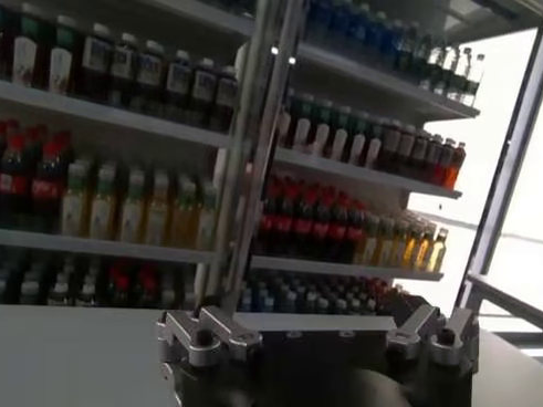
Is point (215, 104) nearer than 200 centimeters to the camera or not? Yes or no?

yes

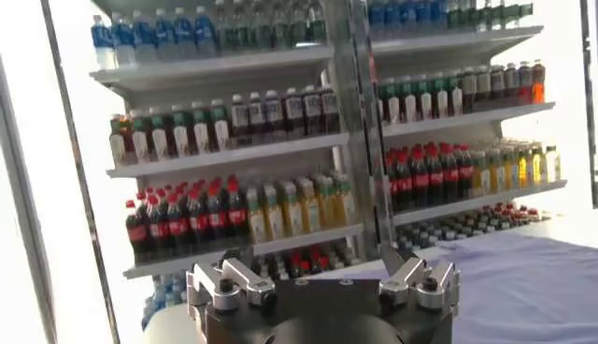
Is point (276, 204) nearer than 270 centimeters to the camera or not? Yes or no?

yes

